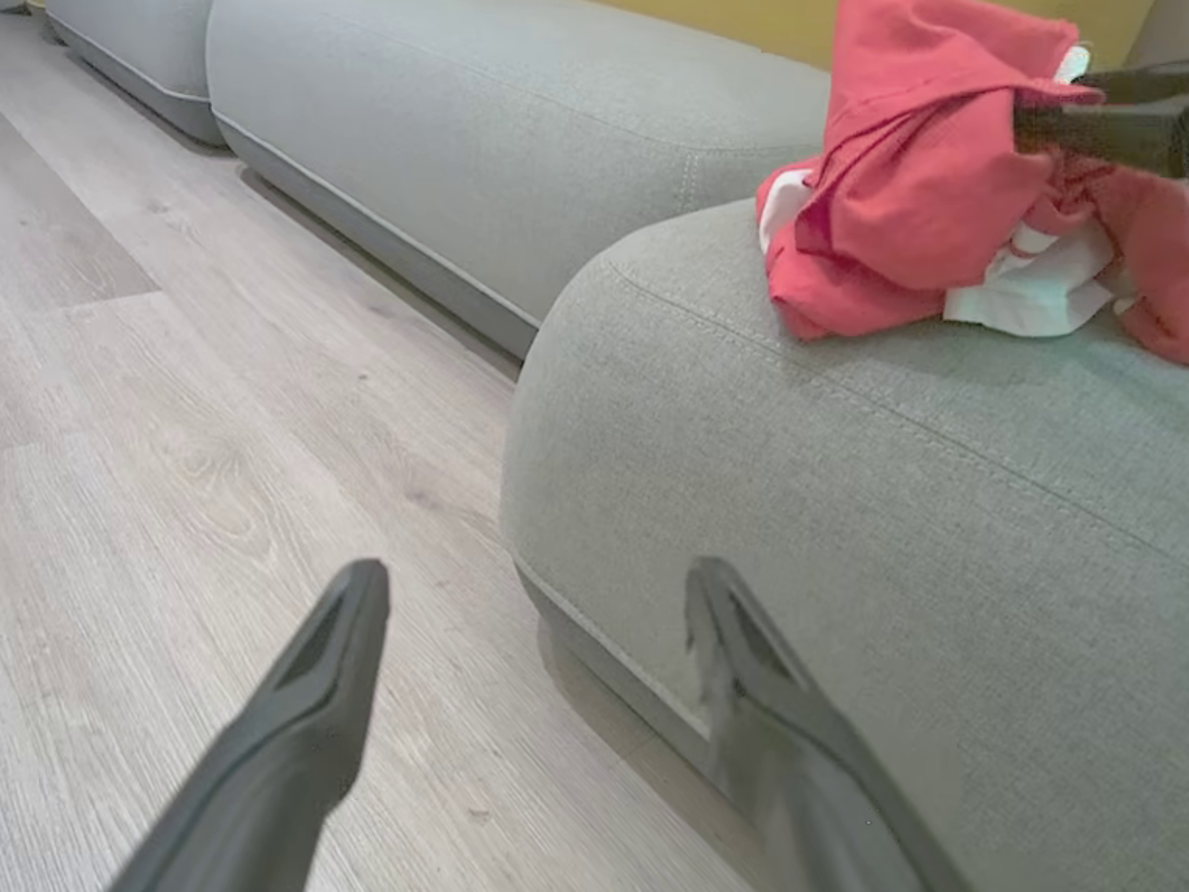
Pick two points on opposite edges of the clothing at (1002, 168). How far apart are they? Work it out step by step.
Real size ≈ 13.8 cm
Opposite edges: (991, 325), (1014, 12)
Apparent size = √((1014 − 991)² + (325 − 12)²) = 314 px
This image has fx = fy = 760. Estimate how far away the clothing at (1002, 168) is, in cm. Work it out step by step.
Depth = focal length × real size / apparent size = 760 × 13.8 / 314 = 33.4 cm
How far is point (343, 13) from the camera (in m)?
1.08
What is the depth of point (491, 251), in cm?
89.5
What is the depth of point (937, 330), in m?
0.37
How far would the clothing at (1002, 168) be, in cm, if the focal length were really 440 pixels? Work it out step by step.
Depth = focal length × real size / apparent size = 440 × 13.8 / 314 = 19.3 cm
